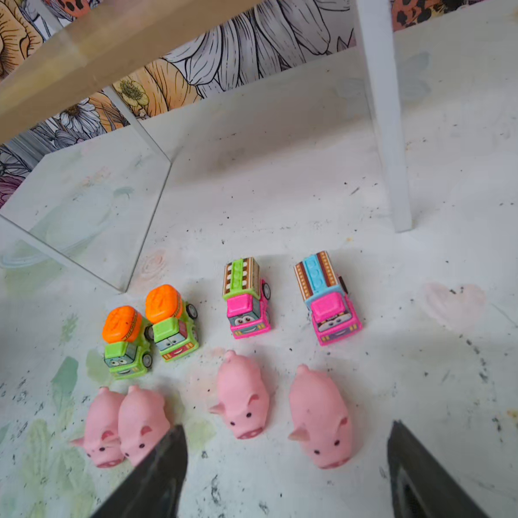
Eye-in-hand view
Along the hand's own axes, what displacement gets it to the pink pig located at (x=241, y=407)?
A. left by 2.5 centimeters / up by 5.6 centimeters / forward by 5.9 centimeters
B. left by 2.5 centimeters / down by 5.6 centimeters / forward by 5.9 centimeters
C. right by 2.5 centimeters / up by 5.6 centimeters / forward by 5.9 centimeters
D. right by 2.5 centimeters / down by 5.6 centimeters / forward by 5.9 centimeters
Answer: B.
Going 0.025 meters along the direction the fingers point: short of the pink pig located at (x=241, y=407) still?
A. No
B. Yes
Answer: B.
